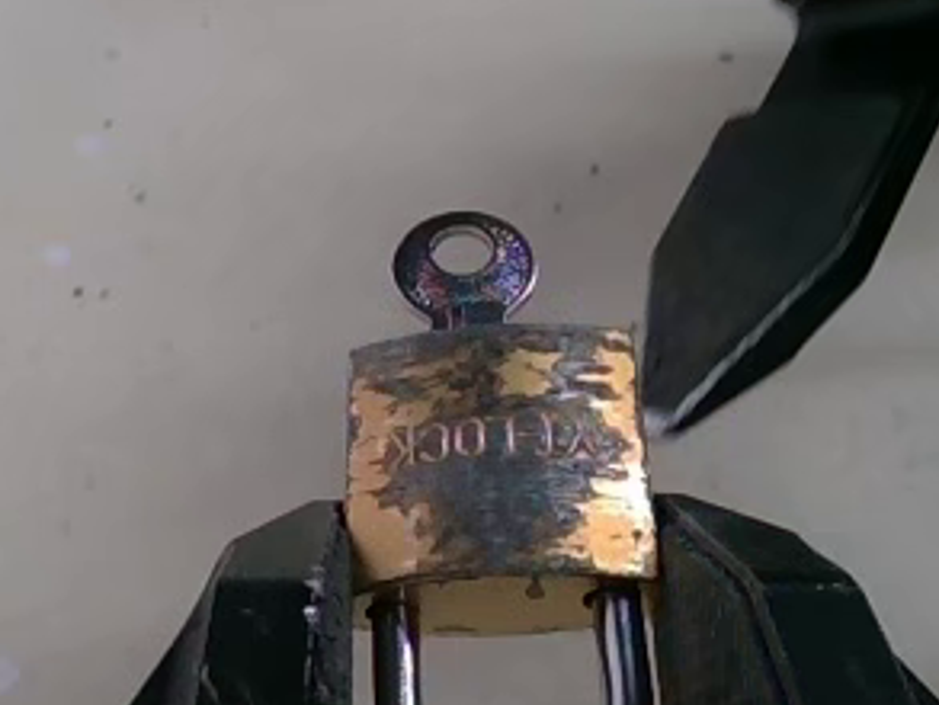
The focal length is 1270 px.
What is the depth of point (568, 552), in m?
0.092
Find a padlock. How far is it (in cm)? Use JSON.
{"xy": [501, 520], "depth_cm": 9.3}
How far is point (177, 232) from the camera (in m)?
0.241
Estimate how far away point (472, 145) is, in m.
0.256
